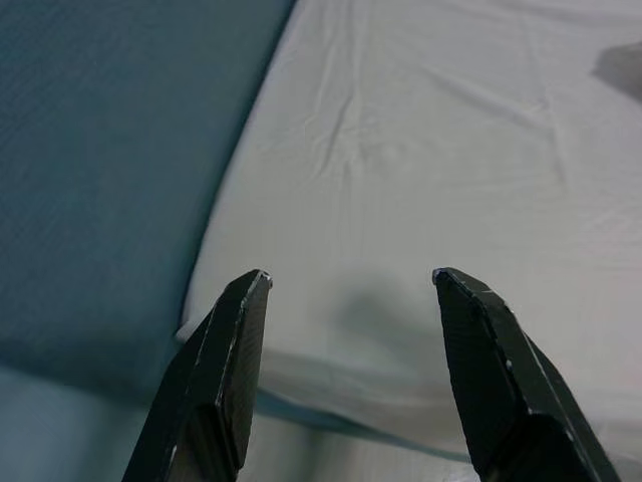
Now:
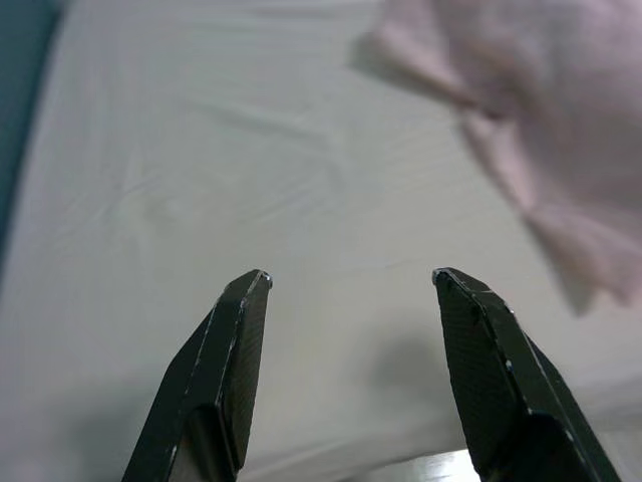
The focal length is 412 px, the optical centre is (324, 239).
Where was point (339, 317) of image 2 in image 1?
[541, 299]
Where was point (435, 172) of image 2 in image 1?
out of view
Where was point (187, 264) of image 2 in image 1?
[394, 207]
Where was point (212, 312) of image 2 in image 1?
on the gripper
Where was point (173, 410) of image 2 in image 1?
on the gripper
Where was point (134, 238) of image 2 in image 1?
[348, 171]
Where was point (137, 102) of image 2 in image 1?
[367, 58]
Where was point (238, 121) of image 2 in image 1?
[462, 97]
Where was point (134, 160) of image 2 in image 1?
[357, 105]
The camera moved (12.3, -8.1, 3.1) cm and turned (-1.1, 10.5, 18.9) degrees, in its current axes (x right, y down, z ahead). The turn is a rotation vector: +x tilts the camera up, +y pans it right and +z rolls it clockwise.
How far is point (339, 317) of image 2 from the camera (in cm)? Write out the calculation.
In image 1: (541, 299)
Lens distortion: small
With the camera's turn undone = (541, 299) rotated by (1.1, -10.5, -18.9) degrees = (459, 231)
Disparity in x = 459 - 339 = 120 px
Pixels from centre = 459 - 324 = 135 px
Depth = (focal length · move right - pixels from centre · move ahead) / disparity = (412 · 12.3 - 135 · 3.1) / 120 = (5067.6 - 418.5) / 120 = 4649.1 / 120 = 38.7 cm
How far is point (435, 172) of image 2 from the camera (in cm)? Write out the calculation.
In image 1: out of view, so can't triangulate
Estimated depth ≈ 44.7 cm
